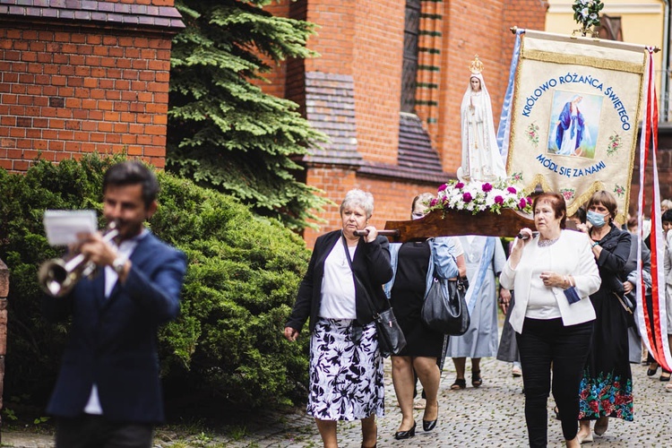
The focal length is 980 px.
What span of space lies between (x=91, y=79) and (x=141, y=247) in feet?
19.1

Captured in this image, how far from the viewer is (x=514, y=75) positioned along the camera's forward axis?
1015 centimetres

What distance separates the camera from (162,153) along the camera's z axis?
31.2ft

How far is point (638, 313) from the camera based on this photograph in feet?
27.1

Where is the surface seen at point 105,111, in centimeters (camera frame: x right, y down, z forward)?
(-220, -107, 934)

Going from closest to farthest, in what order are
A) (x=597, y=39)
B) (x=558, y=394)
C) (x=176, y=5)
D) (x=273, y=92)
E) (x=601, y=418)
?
(x=558, y=394)
(x=601, y=418)
(x=597, y=39)
(x=176, y=5)
(x=273, y=92)

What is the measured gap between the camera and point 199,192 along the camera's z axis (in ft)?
28.6

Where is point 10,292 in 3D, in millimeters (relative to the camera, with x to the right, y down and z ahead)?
(-2428, 511, 7301)

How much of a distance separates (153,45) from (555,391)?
505 cm

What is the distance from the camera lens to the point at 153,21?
921 cm

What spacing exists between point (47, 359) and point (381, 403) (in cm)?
254

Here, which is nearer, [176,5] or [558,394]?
[558,394]

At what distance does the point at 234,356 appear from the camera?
756 centimetres

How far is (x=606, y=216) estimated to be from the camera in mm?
8297

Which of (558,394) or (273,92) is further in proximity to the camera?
(273,92)

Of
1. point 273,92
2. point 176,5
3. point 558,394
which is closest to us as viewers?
point 558,394

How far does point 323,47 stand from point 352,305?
999 cm

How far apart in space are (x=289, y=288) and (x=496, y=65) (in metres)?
13.2

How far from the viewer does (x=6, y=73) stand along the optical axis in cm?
913

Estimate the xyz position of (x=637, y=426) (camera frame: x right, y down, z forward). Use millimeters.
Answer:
(2729, 1829, 8867)

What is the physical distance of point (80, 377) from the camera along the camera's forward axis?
3758 millimetres

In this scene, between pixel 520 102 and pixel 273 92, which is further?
pixel 273 92

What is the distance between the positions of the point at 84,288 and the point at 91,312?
97mm
